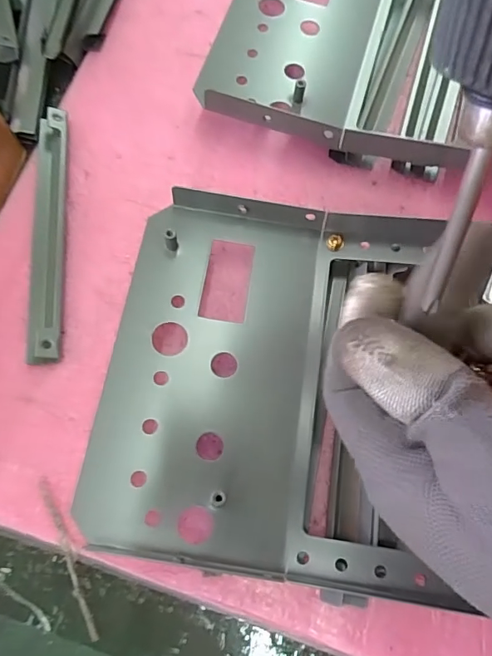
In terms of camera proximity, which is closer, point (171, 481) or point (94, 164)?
point (171, 481)

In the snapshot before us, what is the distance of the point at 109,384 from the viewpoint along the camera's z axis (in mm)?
198

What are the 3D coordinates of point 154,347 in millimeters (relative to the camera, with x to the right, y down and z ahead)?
(-39, 8, 206)

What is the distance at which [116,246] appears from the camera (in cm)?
24.9

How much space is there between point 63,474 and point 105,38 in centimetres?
26.2

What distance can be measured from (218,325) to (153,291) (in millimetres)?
33

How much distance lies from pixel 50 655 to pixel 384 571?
13.4cm

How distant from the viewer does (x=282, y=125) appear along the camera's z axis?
0.244 meters

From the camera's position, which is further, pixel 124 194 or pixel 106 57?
pixel 106 57

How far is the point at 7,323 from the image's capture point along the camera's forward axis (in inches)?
9.31

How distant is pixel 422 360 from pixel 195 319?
0.106m

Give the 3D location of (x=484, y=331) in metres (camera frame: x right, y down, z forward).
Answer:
(0.073, 0.001, 0.147)

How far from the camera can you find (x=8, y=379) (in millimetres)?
224

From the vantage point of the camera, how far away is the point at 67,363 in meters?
0.227

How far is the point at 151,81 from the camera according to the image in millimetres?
290

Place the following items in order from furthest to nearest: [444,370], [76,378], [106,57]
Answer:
1. [106,57]
2. [76,378]
3. [444,370]

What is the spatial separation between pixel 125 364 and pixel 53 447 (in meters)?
0.052

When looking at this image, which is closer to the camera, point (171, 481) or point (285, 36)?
point (171, 481)

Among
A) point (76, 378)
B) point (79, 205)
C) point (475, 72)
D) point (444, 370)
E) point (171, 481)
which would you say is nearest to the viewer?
point (475, 72)

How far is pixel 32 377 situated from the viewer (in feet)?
0.735

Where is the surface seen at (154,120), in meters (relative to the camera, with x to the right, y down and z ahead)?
(-0.052, -0.119, 0.278)

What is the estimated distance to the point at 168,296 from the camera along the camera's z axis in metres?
0.215

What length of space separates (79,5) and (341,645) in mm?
387
